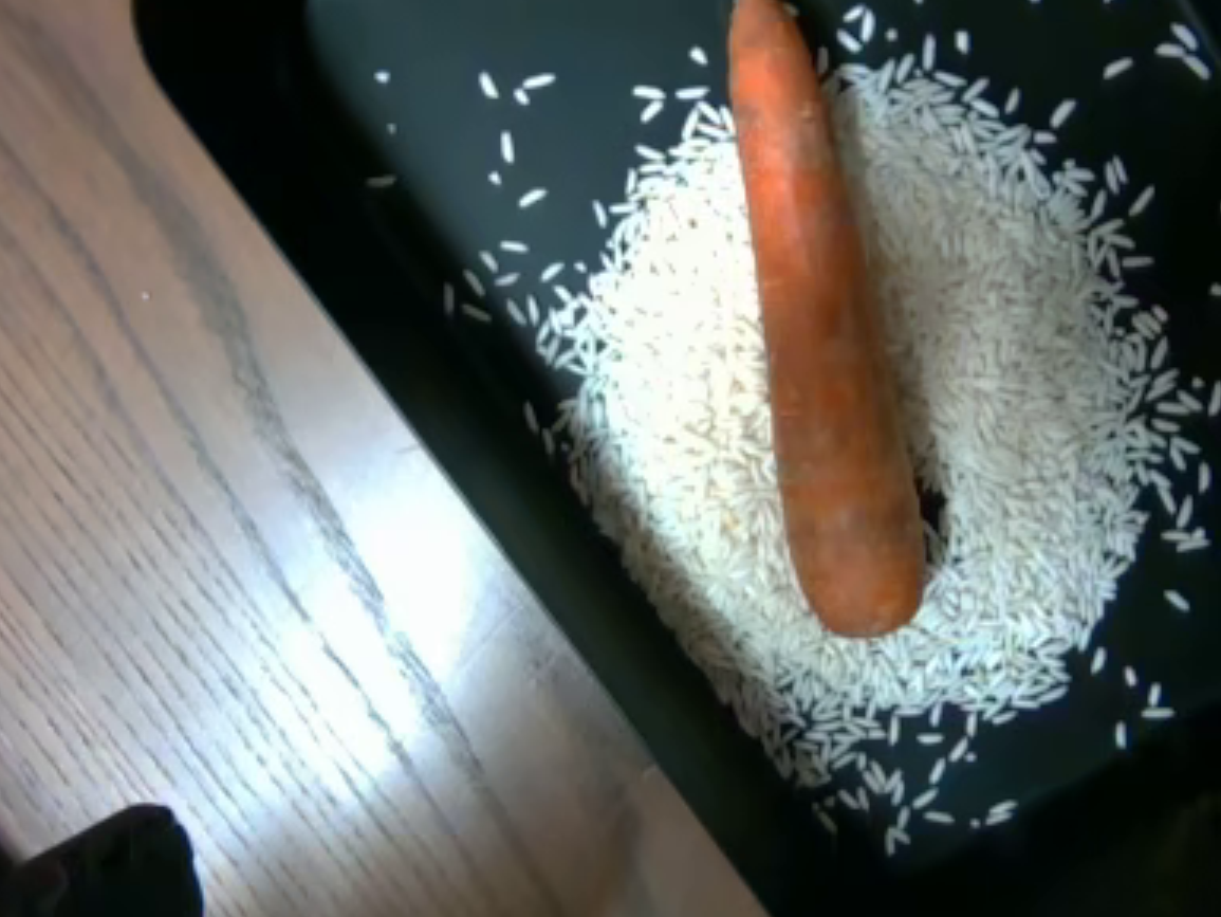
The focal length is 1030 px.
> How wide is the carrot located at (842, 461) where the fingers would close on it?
That'd be about 2.3 centimetres.
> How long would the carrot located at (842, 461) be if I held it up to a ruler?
12.9 centimetres, roughly.
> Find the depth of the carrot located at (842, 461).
Looks like 21.0 centimetres.
